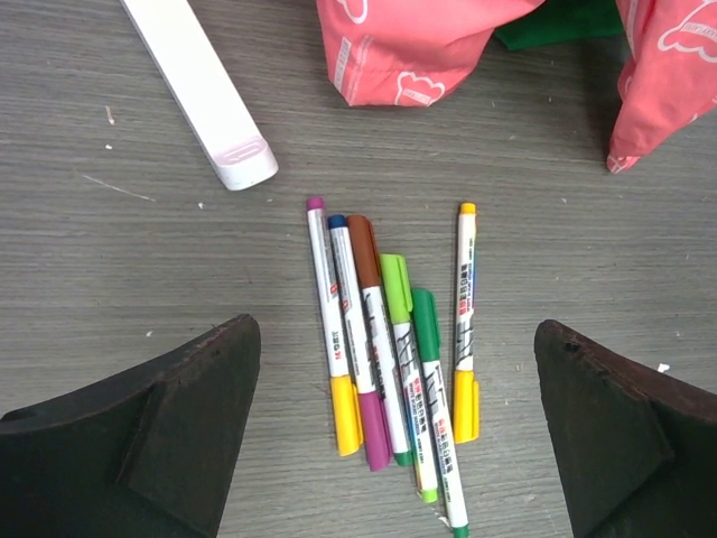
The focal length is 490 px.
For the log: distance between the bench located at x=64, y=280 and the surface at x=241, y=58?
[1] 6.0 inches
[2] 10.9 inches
1
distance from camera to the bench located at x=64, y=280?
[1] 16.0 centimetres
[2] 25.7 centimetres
2
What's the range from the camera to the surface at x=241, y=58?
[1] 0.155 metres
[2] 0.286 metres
2
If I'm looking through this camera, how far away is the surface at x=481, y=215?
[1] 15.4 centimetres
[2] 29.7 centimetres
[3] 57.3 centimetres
2
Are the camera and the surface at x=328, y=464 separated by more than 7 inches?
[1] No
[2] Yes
2
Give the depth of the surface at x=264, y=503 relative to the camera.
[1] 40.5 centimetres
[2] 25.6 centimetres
2
